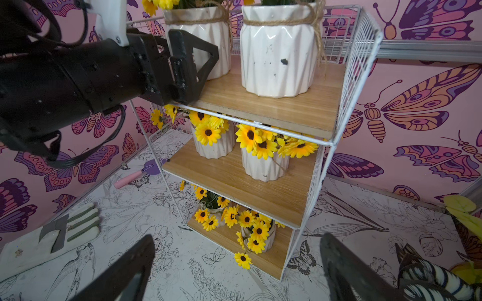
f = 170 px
the sunflower pot at (278, 49) lateral offset from the gripper axis (m; count right as positive):
0.04
the sunflower pot at (278, 49) depth (from camera) (m):
0.17
Vertical gripper aim correction toward the sunflower pot at (278, 49) (wrist cam):
up
